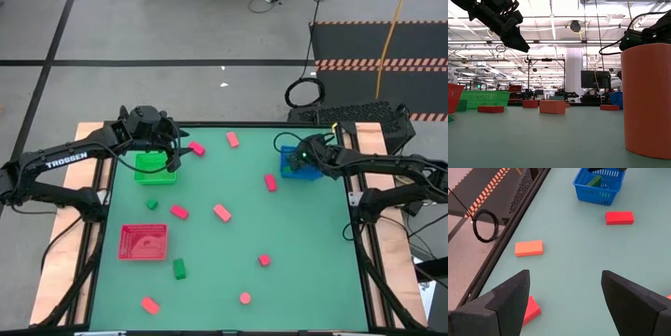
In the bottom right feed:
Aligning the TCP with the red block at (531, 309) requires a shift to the left.
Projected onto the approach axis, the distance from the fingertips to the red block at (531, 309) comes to 12.7 centimetres.
